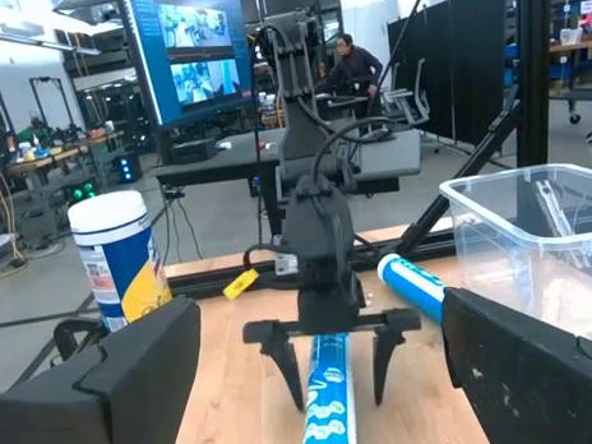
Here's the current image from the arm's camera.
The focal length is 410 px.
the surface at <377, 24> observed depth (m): 5.15
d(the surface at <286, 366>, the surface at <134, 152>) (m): 5.30
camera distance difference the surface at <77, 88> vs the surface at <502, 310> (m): 4.95
